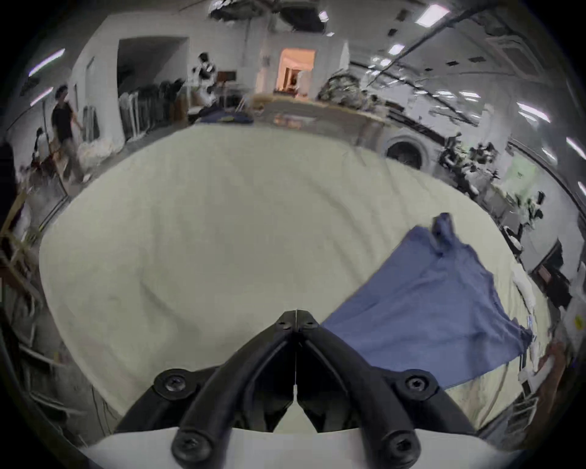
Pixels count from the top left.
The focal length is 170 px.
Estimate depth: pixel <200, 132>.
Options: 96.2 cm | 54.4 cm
54.4 cm
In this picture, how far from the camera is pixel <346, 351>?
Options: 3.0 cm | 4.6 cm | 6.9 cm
6.9 cm
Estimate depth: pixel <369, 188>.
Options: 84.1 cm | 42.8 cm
42.8 cm
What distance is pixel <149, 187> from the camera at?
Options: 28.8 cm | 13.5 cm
28.8 cm
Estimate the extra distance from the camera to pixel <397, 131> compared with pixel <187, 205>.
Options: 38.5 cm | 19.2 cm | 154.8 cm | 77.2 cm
77.2 cm
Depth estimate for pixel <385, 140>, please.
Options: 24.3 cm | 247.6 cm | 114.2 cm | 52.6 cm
114.2 cm
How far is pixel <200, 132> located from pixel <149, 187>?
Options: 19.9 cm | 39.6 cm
39.6 cm
